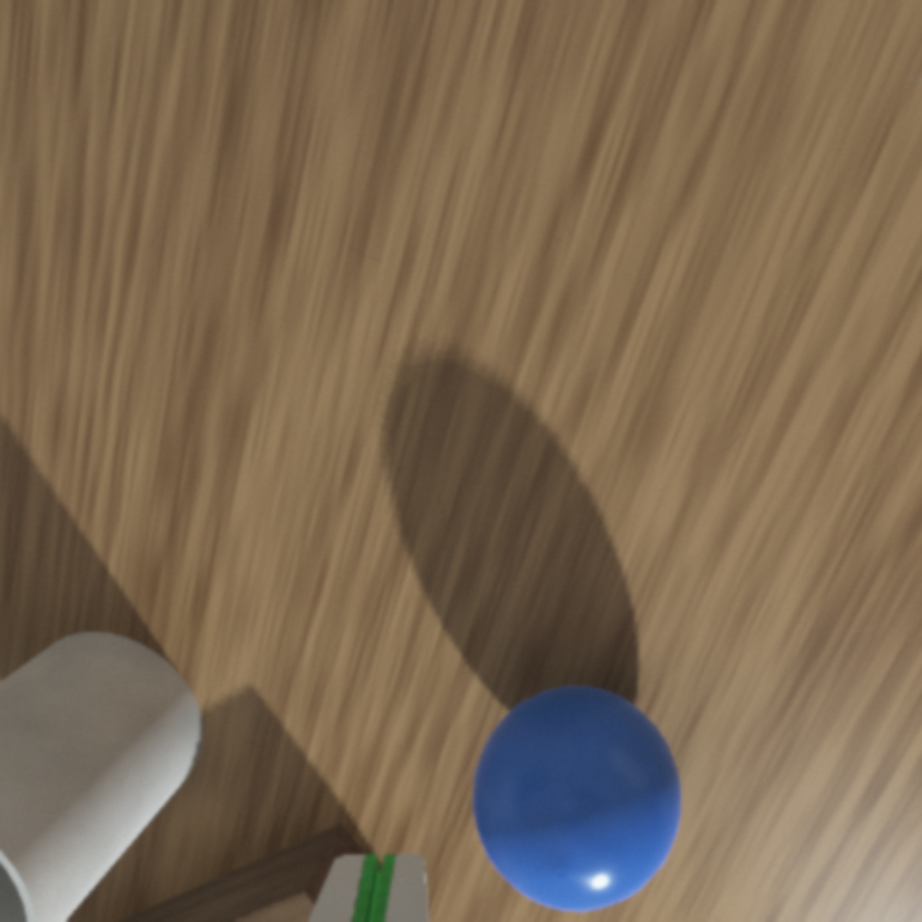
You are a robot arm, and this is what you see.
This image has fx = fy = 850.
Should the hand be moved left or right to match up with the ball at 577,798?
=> right
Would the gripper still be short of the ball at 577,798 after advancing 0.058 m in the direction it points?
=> yes
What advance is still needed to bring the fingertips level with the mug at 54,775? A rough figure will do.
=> around 0.11 m
